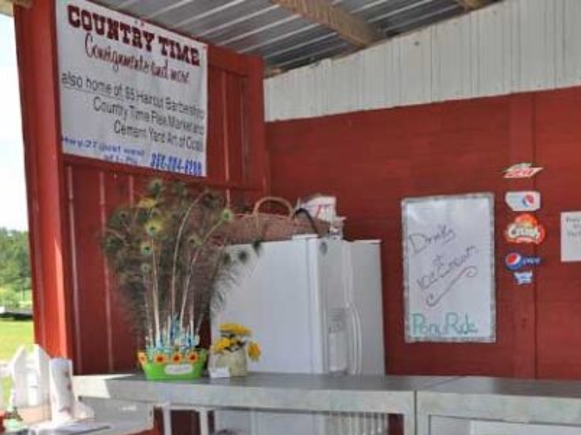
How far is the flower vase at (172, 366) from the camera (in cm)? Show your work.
Endpoints: (139, 365), (206, 363)
Real size ~ 34.8 cm
Size in pixels = sqrt((206 - 139)**2 + (365 - 363)**2) = 67 px
Focal length ~ 860 px
Depth = focal length * real size / size in pixels = 860 * 34.8 / 67 = 446.7 cm
